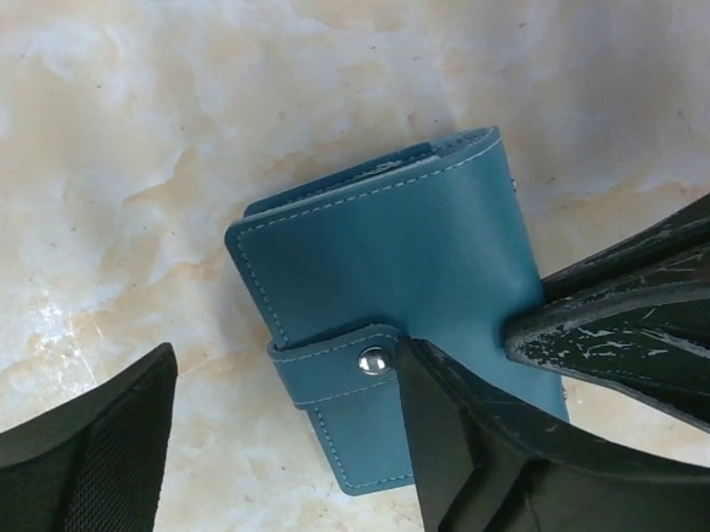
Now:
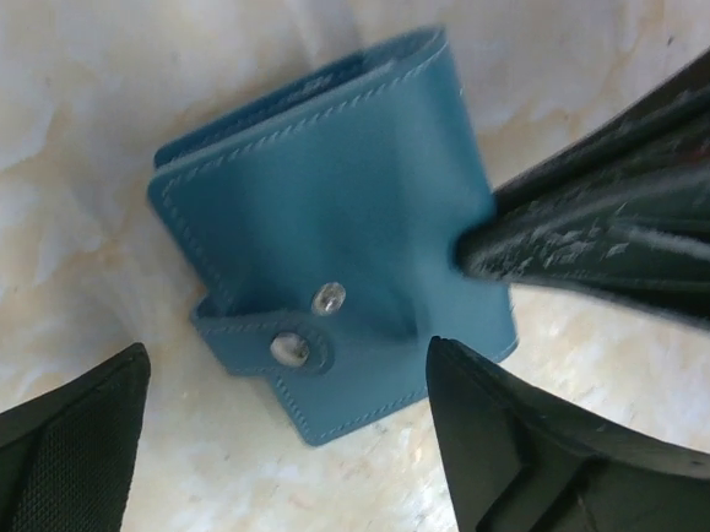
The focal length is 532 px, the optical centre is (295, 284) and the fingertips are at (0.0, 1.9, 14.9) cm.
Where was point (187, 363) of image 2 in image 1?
[259, 375]
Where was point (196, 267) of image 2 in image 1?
[257, 304]
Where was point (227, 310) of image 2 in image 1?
[284, 345]
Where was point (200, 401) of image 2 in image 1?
[265, 408]
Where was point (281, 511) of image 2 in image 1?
out of view
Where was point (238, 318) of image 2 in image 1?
[296, 350]
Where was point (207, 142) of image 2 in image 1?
[285, 202]
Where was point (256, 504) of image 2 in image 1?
[304, 522]
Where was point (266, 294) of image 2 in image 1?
[319, 339]
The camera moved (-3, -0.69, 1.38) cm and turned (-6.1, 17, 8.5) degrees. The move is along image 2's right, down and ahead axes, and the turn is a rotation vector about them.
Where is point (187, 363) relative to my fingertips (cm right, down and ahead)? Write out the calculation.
In image 1: (259, 375)
Lens distortion: small
With the camera's turn undone = (259, 375) rotated by (6.1, -17, -8.5) degrees = (105, 338)
Disparity in x = 105 - 187 = -82 px
Pixels from centre = 105 - 295 = -190 px
Depth = (focal length * move right - pixels from centre * move ahead) / disparity = (532 * (-3) - (-190) * 1.38) / (-82) = (-1596 - (-262.2)) / (-82) = -1333.8 / (-82) = 16.3 cm
Right of the camera = (x - centre x) * depth / focal length = (187 - 295) * 16.3 / 532 = -3.3 cm
Down from the camera = (y - centre y) * depth / focal length = (363 - 284) * 16.3 / 532 = 2.4 cm
Offset = (right, down, depth) - fingertips = (-3.3, 2.4, 16.3) - (0.0, 1.9, 14.9) = (-3.3, 0.5, 1.4) cm
Between the fingers? maybe
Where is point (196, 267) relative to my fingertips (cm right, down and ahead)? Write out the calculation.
In image 1: (257, 304)
Lens distortion: small
With the camera's turn undone = (257, 304) rotated by (6.1, -17, -8.5) degrees = (90, 265)
Disparity in x = 90 - 196 = -106 px
Pixels from centre = 90 - 295 = -205 px
Depth = (focal length * move right - pixels from centre * move ahead) / disparity = (532 * (-3) - (-205) * 1.38) / (-106) = (-1596 - (-282.9)) / (-106) = -1313.1 / (-106) = 12.4 cm
Right of the camera = (x - centre x) * depth / focal length = (196 - 295) * 12.4 / 532 = -2.3 cm
Down from the camera = (y - centre y) * depth / focal length = (267 - 284) * 12.4 / 532 = -0.4 cm
Offset = (right, down, depth) - fingertips = (-2.3, -0.4, 12.4) - (0.0, 1.9, 14.9) = (-2.3, -2.3, -2.5) cm
Between the fingers? no
